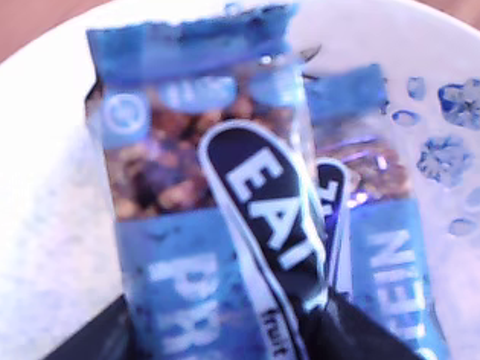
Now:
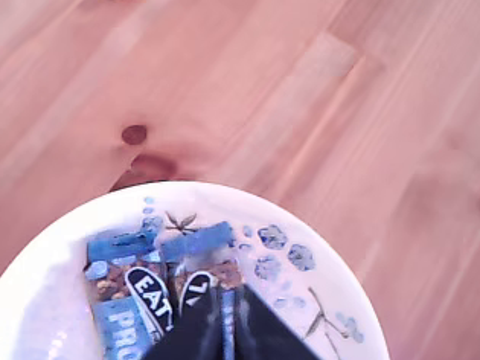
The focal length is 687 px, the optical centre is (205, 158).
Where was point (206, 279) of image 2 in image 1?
[336, 176]
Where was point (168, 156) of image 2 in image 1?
out of view
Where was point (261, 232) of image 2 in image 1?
[445, 92]
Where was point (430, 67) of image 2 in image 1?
out of view
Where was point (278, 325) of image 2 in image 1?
on the gripper
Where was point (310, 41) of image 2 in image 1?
out of view
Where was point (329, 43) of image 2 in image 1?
out of view
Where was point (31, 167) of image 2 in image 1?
out of view
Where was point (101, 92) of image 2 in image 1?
out of view
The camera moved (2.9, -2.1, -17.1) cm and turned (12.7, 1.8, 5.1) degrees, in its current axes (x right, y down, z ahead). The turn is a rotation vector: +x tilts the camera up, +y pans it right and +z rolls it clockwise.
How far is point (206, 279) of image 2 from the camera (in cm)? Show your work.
Match in image 1: (336, 176)
Lens distortion: small
Corrected for the turn = (336, 176) rotated by (-12.7, -1.8, -5.1) degrees = (325, 320)
Disparity in x = 325 − 206 = 119 px
Pixels from centre = 325 − 205 = 120 px
Depth = (focal length × move right − pixels from centre × move ahead) ÷ disparity = (687 × 2.9 − 120 × (-17.1)) ÷ 119 = (1992.3 − (-2052)) ÷ 119 = 4044.3 ÷ 119 = 34.0 cm
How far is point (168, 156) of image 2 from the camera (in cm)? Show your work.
Match in image 1: out of view, so can't triangulate
Estimated depth ≈ 40.0 cm
